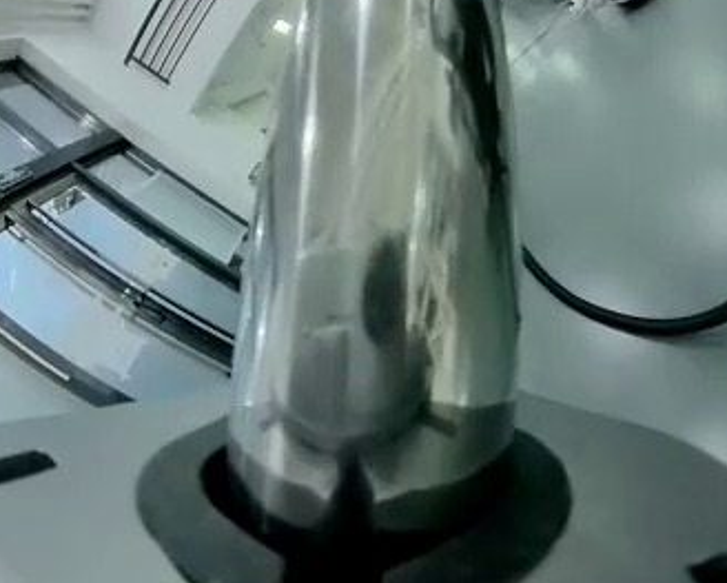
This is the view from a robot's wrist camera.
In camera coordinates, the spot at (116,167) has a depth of 3.1 meters.
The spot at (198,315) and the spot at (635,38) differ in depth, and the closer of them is the spot at (635,38).
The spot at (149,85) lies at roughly 3.8 meters from the camera.
